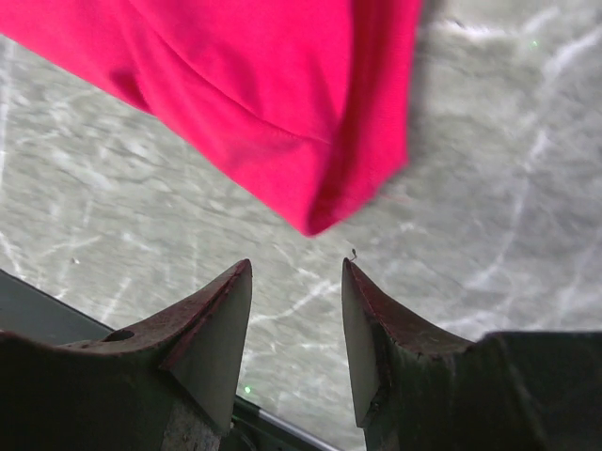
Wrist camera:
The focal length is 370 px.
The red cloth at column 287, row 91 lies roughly 69mm from the fingertips.
